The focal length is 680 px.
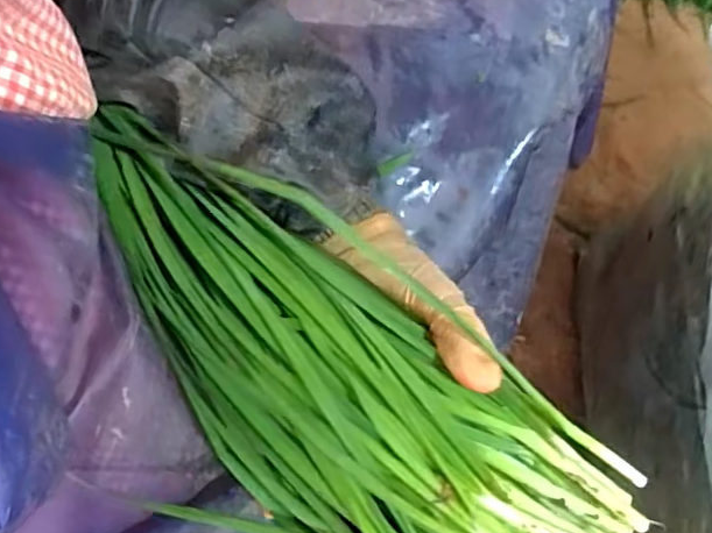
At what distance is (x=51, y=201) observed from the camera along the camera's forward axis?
24.1 centimetres

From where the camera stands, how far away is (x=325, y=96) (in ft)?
1.16

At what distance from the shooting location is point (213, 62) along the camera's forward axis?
321 millimetres

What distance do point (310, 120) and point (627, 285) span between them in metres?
0.47

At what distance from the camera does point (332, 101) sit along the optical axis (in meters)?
0.35

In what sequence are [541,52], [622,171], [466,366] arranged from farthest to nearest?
[622,171] → [541,52] → [466,366]

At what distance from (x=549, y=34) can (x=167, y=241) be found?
0.850ft

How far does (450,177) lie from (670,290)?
290 millimetres

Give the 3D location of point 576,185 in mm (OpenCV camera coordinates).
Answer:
(312, -113, 968)

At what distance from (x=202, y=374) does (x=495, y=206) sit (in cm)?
21.1

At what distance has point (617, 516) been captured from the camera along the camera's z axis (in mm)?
290

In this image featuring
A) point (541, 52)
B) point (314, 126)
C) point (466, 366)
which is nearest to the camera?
point (466, 366)

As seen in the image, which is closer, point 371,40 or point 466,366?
point 466,366

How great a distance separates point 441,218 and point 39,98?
24.6cm

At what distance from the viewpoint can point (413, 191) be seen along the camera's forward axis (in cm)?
42.0

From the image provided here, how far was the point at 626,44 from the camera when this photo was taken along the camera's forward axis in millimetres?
1049

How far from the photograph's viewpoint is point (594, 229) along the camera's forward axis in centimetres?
91.4

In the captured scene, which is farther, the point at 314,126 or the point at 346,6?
the point at 346,6

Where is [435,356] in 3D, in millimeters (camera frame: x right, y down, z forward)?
(37, 42, 309)

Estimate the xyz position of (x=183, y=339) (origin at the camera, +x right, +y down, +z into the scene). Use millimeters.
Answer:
(-82, 35, 319)

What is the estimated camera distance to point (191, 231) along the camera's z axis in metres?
0.32

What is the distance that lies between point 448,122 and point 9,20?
0.829ft

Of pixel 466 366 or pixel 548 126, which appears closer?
pixel 466 366
